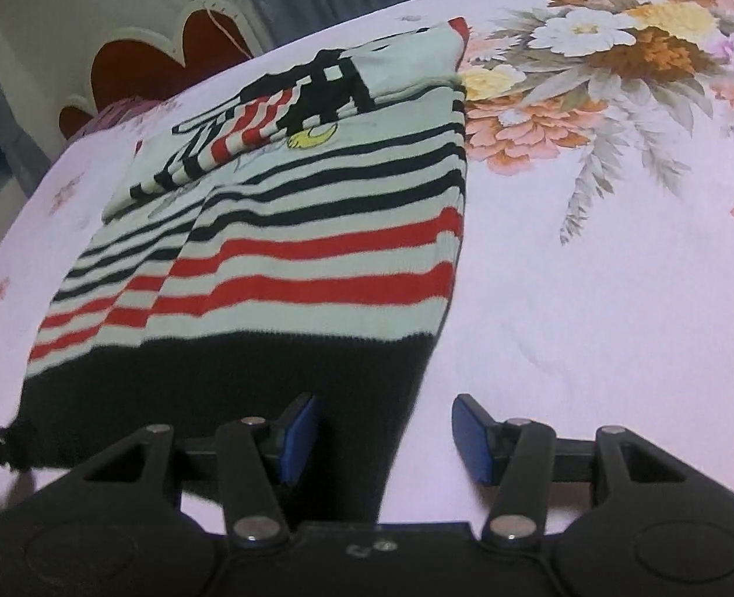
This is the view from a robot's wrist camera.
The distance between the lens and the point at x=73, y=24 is one hundred fifty-eight centimetres.
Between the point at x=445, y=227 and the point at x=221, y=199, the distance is twenty centimetres.
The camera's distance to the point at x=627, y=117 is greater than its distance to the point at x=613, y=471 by seventeen centimetres.
